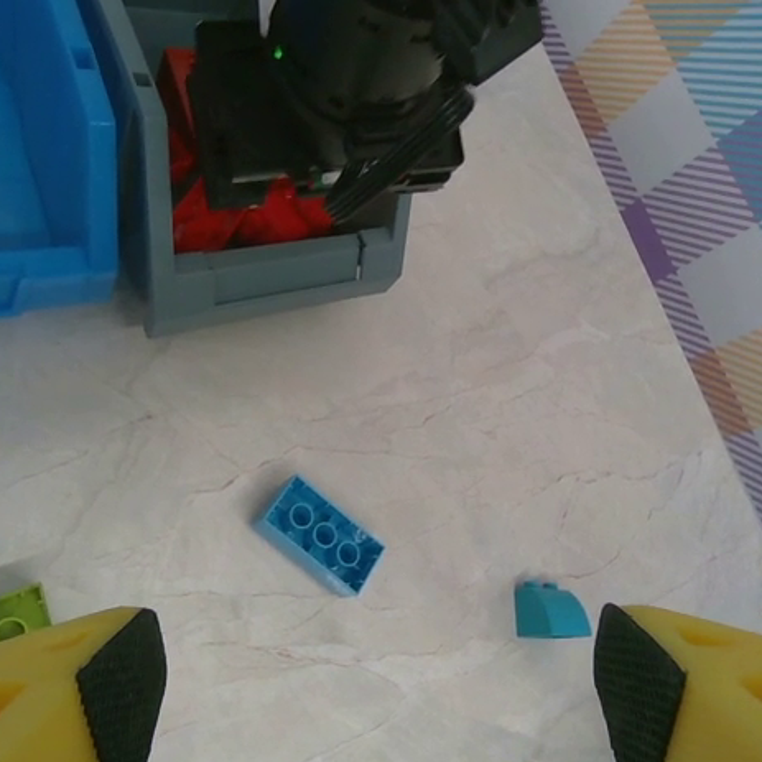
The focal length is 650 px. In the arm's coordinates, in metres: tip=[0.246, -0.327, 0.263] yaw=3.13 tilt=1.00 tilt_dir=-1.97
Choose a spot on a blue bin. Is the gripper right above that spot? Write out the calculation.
Blue bin: at (15, 229)
Spot straight below the gripper: (99, 683)
Gap right in the picture: about -0.076 m
Gap up in the picture: about 0.214 m
Picture right, in the arm's axes = (cos(yaw), sin(yaw)) = (cos(3.13), sin(3.13)) = (-1.000, 0.012)
Picture up, in the arm's axes = (-sin(yaw), cos(yaw)) = (-0.012, -1.000)
Move = gap right * picture right + gap up * picture up = -0.076 * (-1.000, 0.012) + 0.214 * (-0.012, -1.000) = (0.073, -0.215) m
Goal = tip + move = (0.246, -0.327) + (0.073, -0.215) = (0.319, -0.542) m
Length of the move = sqrt(0.073^2 + (-0.215)^2) = 0.227 m
Lined up (within 0.02 m)? 0.227 >= 0.02, so no
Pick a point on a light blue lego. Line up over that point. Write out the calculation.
Light blue lego: at (550, 613)
Spot straight below the gripper: (99, 683)
Gap right in the picture: about 0.241 m
Gap up in the picture: about 0.039 m
Picture right, in the arm's axes = (cos(yaw), sin(yaw)) = (cos(3.13), sin(3.13)) = (-1.000, 0.012)
Picture up, in the arm's axes = (-sin(yaw), cos(yaw)) = (-0.012, -1.000)
Move = gap right * picture right + gap up * picture up = 0.241 * (-1.000, 0.012) + 0.039 * (-0.012, -1.000) = (-0.241, -0.036) m
Goal = tip + move = (0.246, -0.327) + (-0.241, -0.036) = (0.005, -0.363) m
Length of the move = sqrt((-0.241)^2 + (-0.036)^2) = 0.244 m
Already lined up (within 0.02 m)? 0.244 >= 0.02, so no
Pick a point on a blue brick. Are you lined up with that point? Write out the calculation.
Blue brick: at (305, 525)
Spot straight below the gripper: (99, 683)
Gap right in the picture: about 0.085 m
Gap up in the picture: about 0.076 m
Picture right, in the arm's axes = (cos(yaw), sin(yaw)) = (cos(3.13), sin(3.13)) = (-1.000, 0.012)
Picture up, in the arm's axes = (-sin(yaw), cos(yaw)) = (-0.012, -1.000)
Move = gap right * picture right + gap up * picture up = 0.085 * (-1.000, 0.012) + 0.076 * (-0.012, -1.000) = (-0.086, -0.075) m
Goal = tip + move = (0.246, -0.327) + (-0.086, -0.075) = (0.160, -0.402) m
Length of the move = sqrt((-0.086)^2 + (-0.075)^2) = 0.114 m
Lined up (within 0.02 m)? 0.114 >= 0.02, so no
